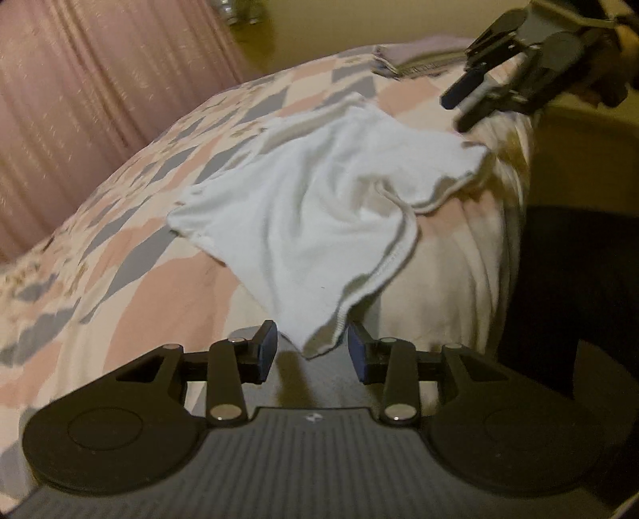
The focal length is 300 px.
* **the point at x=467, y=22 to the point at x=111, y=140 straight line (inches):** 93
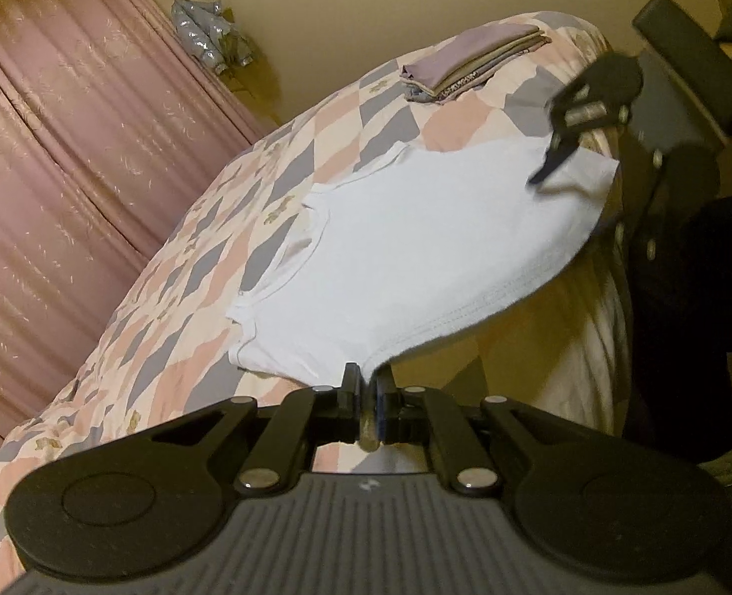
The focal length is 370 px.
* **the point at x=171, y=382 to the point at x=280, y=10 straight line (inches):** 91
